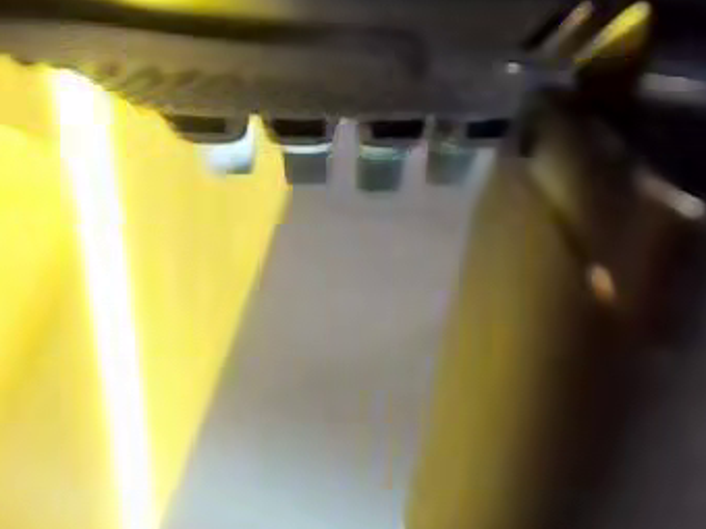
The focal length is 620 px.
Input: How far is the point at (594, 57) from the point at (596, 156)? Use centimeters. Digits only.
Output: 1.4
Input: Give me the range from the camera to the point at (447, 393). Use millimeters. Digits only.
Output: 83
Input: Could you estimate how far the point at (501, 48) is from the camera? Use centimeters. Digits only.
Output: 5.9
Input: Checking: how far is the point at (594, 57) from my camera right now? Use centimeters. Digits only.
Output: 6.0
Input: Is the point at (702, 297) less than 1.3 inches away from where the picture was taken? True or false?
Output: false
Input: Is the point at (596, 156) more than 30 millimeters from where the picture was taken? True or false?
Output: true
